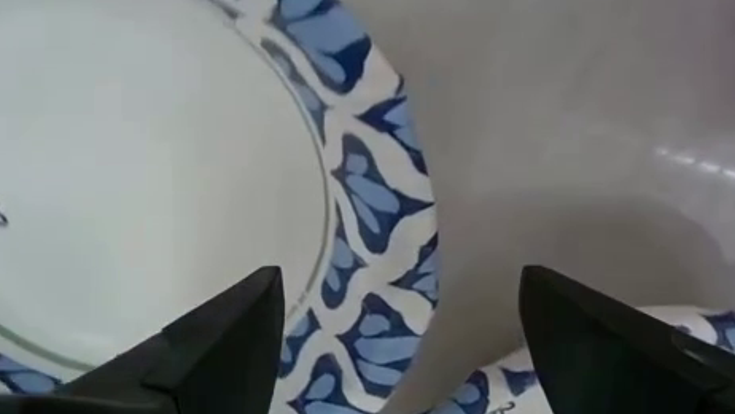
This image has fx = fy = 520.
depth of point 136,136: 6 in
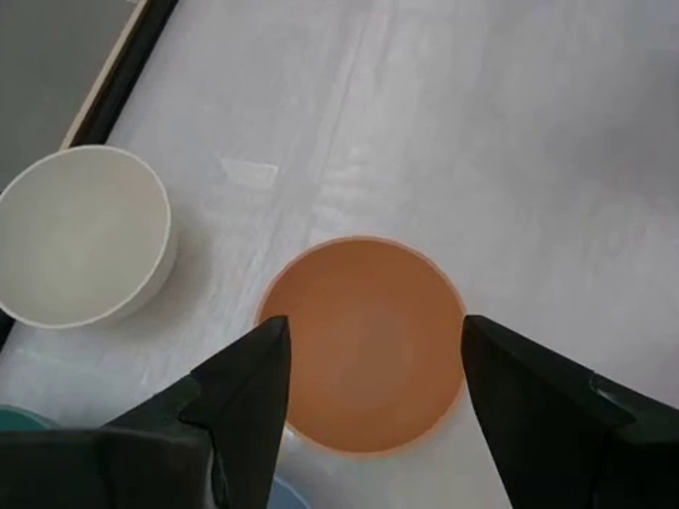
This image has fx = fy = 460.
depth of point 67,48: 65 in
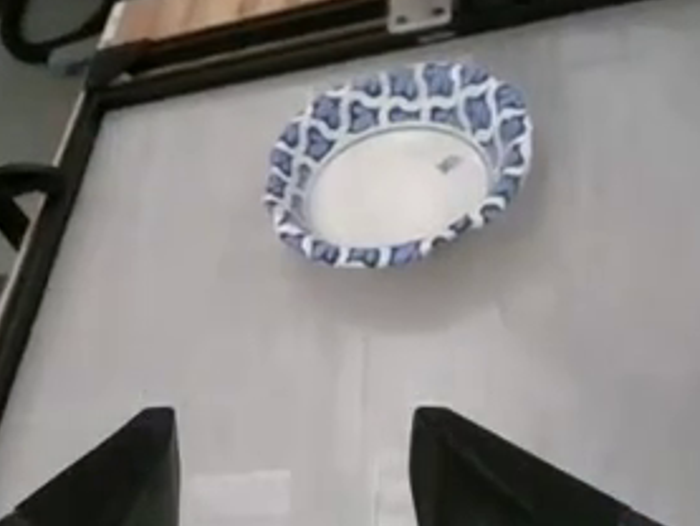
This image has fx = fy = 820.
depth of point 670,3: 27 in
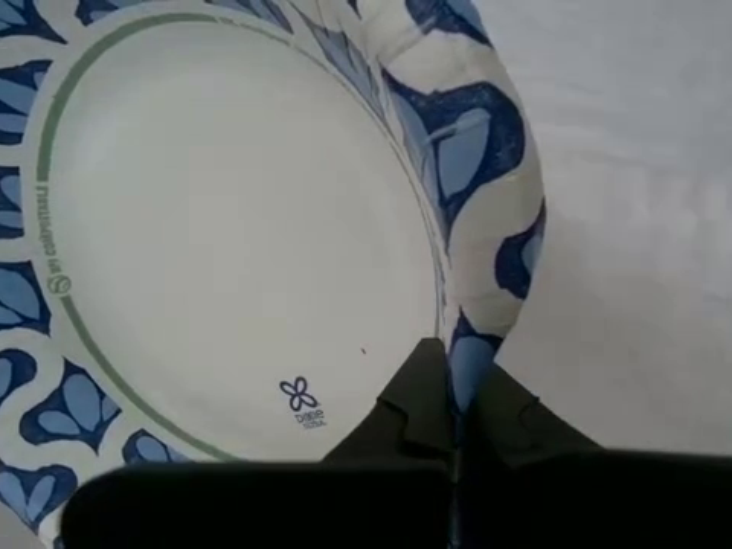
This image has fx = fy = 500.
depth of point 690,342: 7 in
